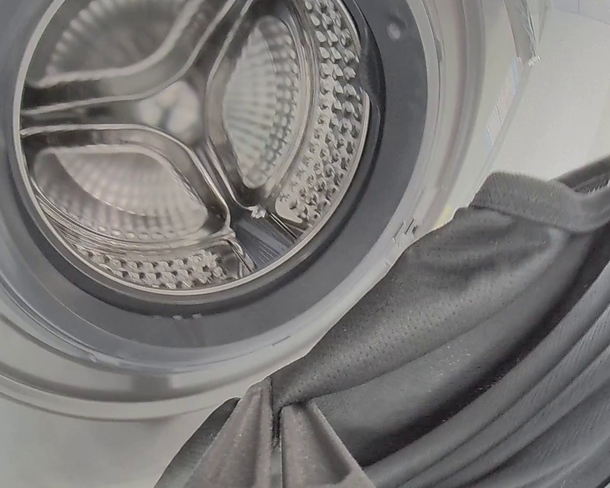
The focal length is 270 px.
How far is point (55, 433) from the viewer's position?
0.439 ft

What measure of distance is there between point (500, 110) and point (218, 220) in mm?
459

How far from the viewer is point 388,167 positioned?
24.7cm

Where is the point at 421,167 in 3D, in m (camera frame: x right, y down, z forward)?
(0.106, -0.068, 0.231)

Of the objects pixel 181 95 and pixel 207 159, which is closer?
pixel 181 95

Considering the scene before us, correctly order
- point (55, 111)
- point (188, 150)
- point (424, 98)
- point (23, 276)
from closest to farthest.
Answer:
point (23, 276) → point (424, 98) → point (55, 111) → point (188, 150)

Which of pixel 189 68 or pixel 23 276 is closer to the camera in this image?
pixel 23 276

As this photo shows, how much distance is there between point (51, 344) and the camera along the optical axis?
0.108m

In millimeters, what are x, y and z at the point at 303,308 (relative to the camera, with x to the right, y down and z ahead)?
(0, 61, 257)

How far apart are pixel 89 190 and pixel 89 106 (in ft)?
0.390

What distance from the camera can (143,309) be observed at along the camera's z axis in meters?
0.198

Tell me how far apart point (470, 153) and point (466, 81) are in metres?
0.088

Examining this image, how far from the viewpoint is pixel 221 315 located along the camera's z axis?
248 mm

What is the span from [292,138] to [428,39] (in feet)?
1.134

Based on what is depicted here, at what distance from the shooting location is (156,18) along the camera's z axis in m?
0.246

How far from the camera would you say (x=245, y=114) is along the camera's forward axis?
40.4 centimetres

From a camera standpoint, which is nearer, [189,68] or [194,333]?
[194,333]

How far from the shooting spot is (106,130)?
0.937ft

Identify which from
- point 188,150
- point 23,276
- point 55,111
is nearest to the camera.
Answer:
point 23,276

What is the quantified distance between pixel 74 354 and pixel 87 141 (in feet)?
0.991

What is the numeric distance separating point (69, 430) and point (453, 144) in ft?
1.438

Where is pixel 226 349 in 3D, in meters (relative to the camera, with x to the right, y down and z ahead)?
(-0.064, 0.089, 0.211)

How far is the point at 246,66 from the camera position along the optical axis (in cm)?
35.7
